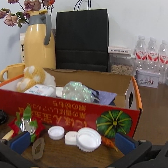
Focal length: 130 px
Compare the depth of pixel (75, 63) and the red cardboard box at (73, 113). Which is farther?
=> pixel (75, 63)
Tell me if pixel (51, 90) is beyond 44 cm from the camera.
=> No
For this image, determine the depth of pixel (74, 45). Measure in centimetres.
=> Roughly 60 cm.
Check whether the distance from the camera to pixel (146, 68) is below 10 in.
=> No
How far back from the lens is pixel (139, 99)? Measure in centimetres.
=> Maybe 22 cm.
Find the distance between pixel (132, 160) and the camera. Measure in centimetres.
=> That's 6 cm.
